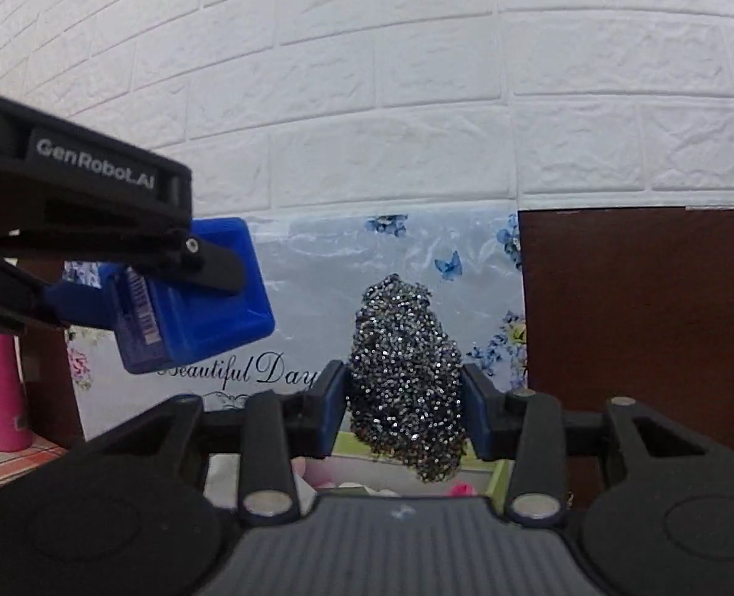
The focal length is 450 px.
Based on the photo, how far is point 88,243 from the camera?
0.370 ft

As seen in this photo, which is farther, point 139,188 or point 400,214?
point 400,214

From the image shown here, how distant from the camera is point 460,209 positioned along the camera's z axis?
328 millimetres

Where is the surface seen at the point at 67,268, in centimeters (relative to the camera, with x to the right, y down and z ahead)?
(-35.0, -2.6, 44.9)

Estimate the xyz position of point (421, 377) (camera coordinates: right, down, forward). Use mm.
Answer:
(15, 23, 130)

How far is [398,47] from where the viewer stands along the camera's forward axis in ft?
1.089

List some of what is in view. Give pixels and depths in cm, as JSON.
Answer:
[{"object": "steel wool scrubber", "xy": [406, 379], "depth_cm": 13.0}]

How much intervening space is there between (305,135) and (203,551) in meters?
0.359

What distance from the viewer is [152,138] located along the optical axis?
0.420m

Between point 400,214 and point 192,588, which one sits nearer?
point 192,588

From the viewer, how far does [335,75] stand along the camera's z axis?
351 millimetres

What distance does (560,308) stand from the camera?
0.949 feet

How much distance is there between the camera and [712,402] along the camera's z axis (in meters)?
0.254

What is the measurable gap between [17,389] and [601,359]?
2.175 feet

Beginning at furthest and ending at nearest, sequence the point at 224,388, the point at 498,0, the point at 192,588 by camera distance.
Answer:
the point at 224,388
the point at 498,0
the point at 192,588

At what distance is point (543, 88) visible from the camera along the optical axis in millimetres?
300

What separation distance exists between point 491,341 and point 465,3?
0.270 metres
